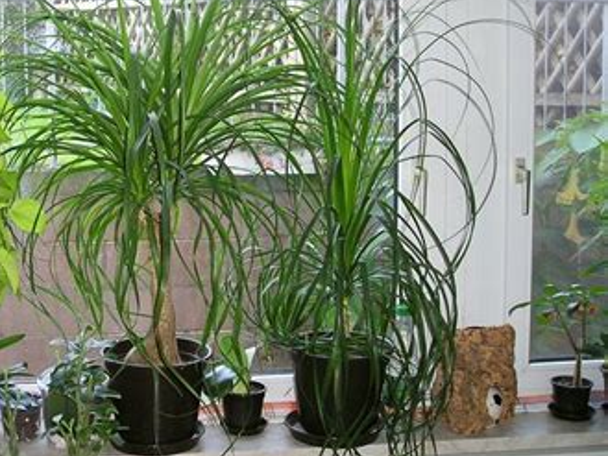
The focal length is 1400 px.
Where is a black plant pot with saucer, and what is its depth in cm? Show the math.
Location: (158, 399)
Endpoints: (154, 455), (180, 338)
Apparent size = √((180 − 154)² + (455 − 338)²) = 120 px
Real size ≈ 22.8 cm
Distance from the camera = focal length × real size ÷ apparent size = 1400 × 22.8 ÷ 120 = 266.0 cm
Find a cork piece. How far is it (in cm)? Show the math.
Location: (483, 381)
Endpoints: (472, 434), (492, 327)
Apparent size = √((492 − 472)² + (434 − 327)²) = 109 px
Real size ≈ 22.8 cm
Distance from the camera = focal length × real size ÷ apparent size = 1400 × 22.8 ÷ 109 = 292.8 cm
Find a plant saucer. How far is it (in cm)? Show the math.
Location: (326, 440)
Endpoints: (287, 427), (376, 438)
Apparent size = √((376 − 287)² + (438 − 427)²) = 90 px
Real size ≈ 18.5 cm
Distance from the camera = focal length × real size ÷ apparent size = 1400 × 18.5 ÷ 90 = 287.8 cm
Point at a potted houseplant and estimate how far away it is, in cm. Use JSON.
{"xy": [150, 167], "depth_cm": 251.1}
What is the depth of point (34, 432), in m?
2.879
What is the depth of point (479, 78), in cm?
309.8
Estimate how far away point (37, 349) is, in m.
3.112
